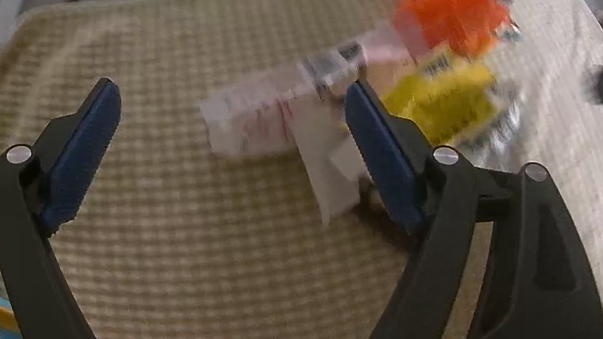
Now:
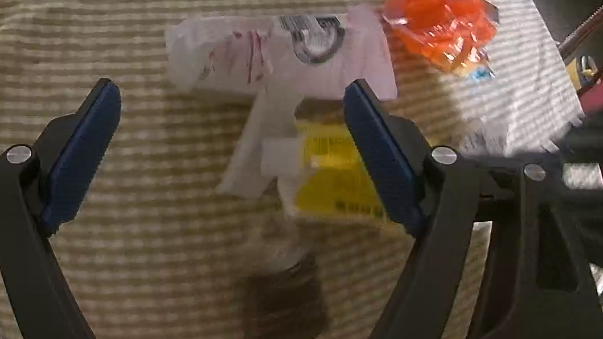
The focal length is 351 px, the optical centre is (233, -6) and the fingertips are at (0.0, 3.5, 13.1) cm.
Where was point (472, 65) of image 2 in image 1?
[495, 46]
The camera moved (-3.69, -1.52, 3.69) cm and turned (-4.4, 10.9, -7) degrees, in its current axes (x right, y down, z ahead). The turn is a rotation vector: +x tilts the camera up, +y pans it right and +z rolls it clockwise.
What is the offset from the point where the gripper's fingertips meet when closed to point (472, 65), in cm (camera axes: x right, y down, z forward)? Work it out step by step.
Match in image 1: (495, 46)
Lens distortion: large, but it has little effect on this depth
With the camera's turn undone = (495, 46) rotated by (4.4, -10.9, 7) degrees = (396, 39)
Disparity in x = 396 - 472 = -76 px
Pixels from centre = 396 - 233 = 163 px
Depth = (focal length · move right - pixels from centre · move ahead) / disparity = (351 · (-3.69) - 163 · 3.69) / (-76) = (-1295.19 - 601.47) / (-76) = -1896.66 / (-76) = 25.0 cm
Right of the camera ≈ 20.9 cm
Down from the camera ≈ 6.2 cm
Offset = (right, down, depth) - fingertips = (20.9, 6.2, 25.0) - (0.0, 3.5, 13.1) = (20.9, 2.7, 11.9) cm
Between the fingers? no
